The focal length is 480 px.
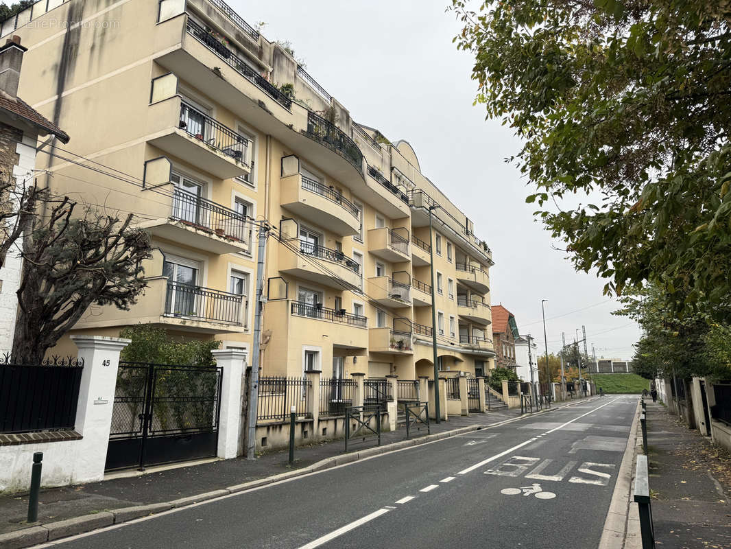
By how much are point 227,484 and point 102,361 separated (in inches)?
134

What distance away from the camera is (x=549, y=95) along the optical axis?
21.9ft

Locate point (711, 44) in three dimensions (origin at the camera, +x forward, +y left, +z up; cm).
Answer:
(516, -369, 245)

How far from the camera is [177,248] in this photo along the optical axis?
1661 centimetres

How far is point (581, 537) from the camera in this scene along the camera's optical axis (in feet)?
19.7

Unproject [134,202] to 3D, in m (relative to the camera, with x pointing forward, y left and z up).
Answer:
(15.70, 7.51, 2.35)

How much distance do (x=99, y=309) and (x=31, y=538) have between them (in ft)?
37.6

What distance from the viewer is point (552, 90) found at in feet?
21.8

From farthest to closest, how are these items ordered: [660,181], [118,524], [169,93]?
1. [169,93]
2. [118,524]
3. [660,181]

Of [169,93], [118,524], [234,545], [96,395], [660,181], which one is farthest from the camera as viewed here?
[169,93]

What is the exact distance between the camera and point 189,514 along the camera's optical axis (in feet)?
23.8

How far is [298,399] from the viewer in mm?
15367

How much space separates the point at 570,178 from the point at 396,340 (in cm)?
2375

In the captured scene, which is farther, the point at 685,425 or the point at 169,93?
the point at 685,425

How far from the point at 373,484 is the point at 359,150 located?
19.2 meters

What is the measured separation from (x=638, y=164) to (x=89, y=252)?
12.8m

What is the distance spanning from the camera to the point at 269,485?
948 centimetres

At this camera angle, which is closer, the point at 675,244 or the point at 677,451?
the point at 675,244

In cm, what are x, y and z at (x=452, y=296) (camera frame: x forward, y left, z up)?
(3788, -684, -169)

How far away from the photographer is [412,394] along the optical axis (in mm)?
24328

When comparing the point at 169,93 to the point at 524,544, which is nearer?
the point at 524,544

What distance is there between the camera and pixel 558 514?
23.1ft

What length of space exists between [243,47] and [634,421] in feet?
83.8
